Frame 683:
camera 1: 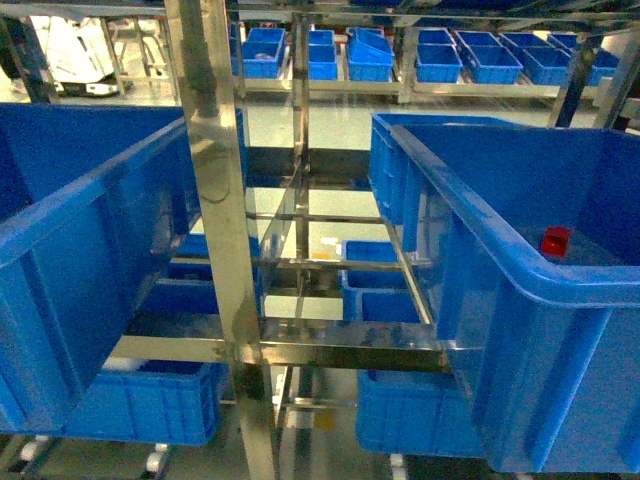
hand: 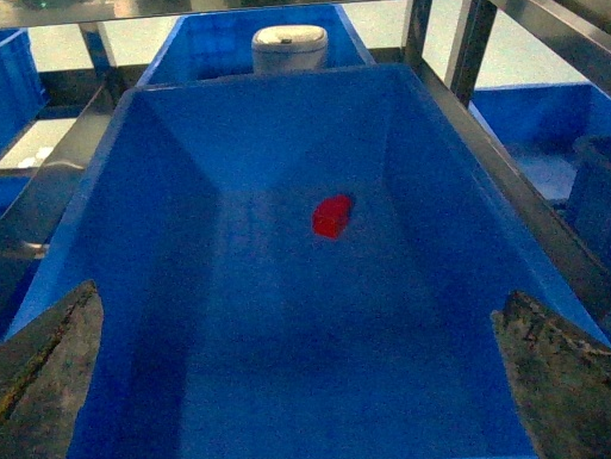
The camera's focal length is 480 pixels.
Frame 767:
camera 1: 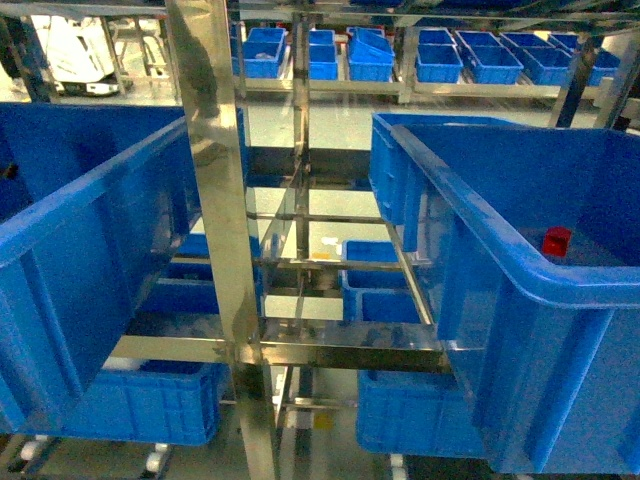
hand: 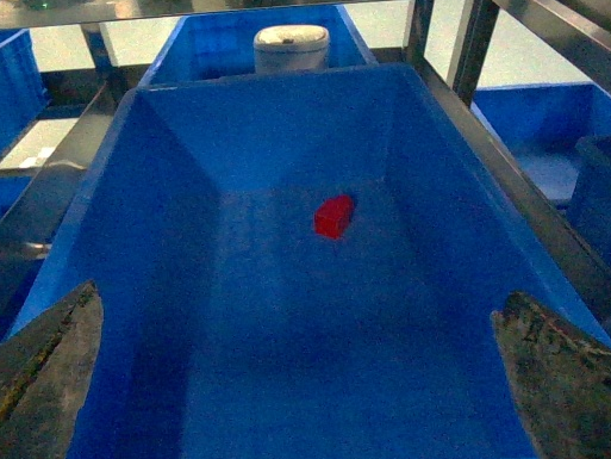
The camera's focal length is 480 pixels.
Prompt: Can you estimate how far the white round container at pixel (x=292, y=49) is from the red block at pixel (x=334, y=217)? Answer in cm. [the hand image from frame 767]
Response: 35.8

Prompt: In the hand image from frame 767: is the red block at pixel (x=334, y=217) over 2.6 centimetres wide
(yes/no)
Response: yes

